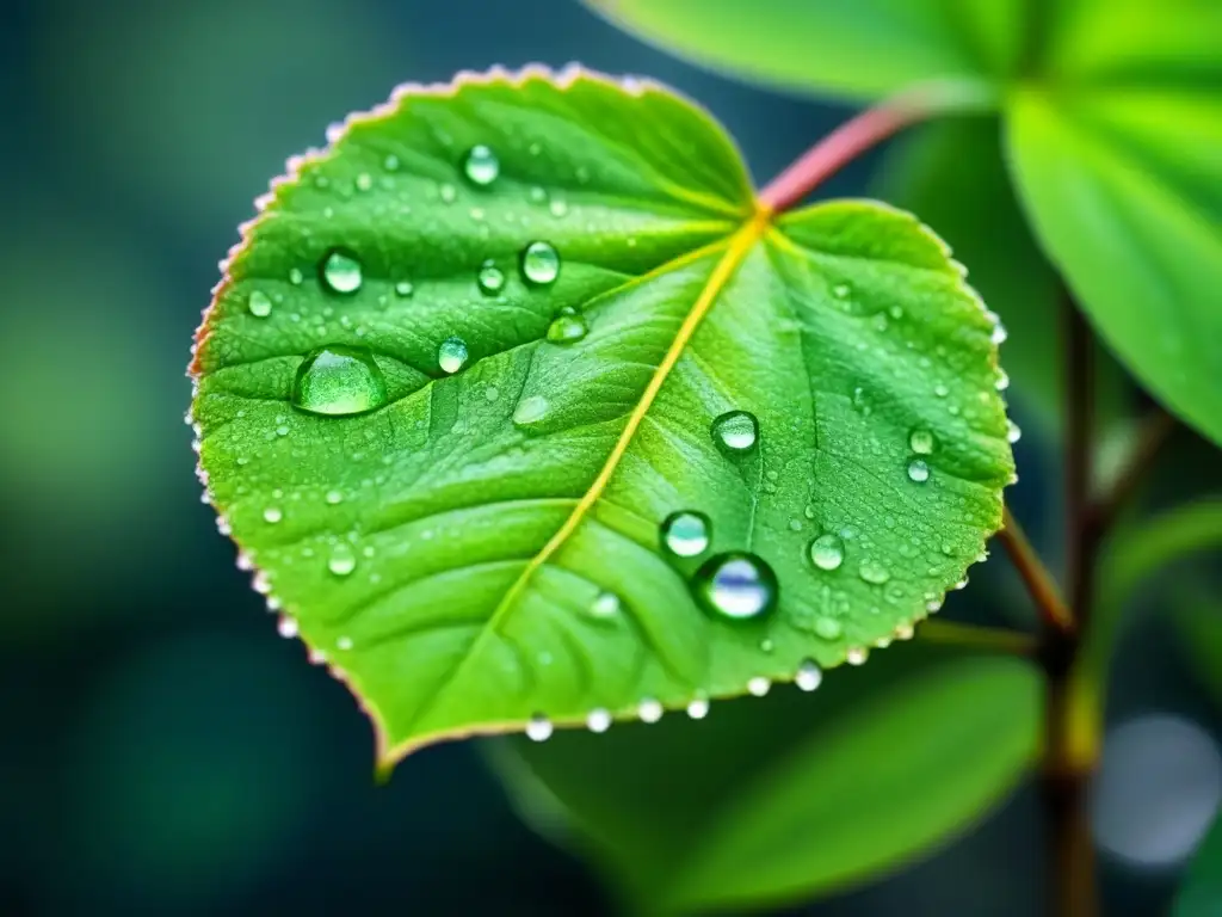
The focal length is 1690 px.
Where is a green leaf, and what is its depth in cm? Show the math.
Pixel: (584, 412)
Opposite edges: (193, 369), (1012, 461)
Size in the image = √((1012 − 193)² + (461 − 369)²) = 824 px
Real size ≈ 5.3 cm
Depth = focal length × real size / size in the image = 1690 × 5.3 / 824 = 10.9 cm
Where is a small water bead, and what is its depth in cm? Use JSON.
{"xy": [339, 382], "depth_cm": 10.5}
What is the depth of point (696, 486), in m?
0.105
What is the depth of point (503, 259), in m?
0.115
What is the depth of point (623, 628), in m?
0.097
